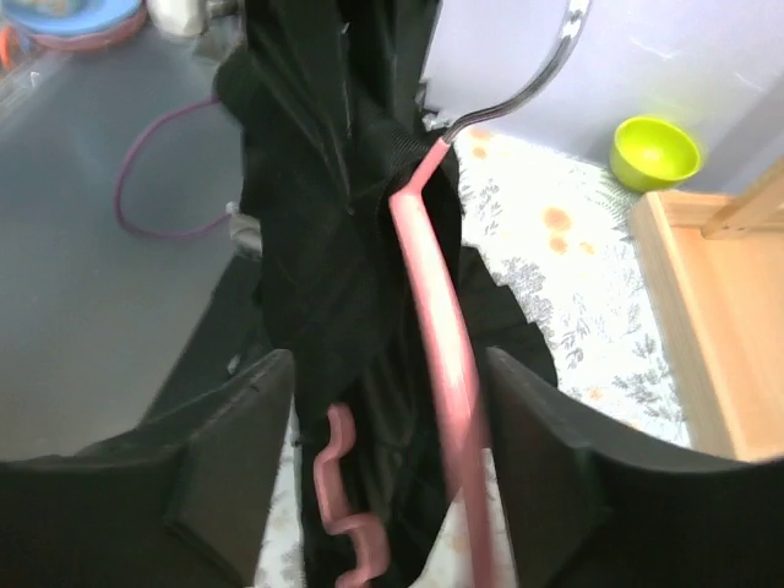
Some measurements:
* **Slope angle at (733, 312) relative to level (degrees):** 1
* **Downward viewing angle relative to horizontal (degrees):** 60
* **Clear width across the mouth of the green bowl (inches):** 3.9
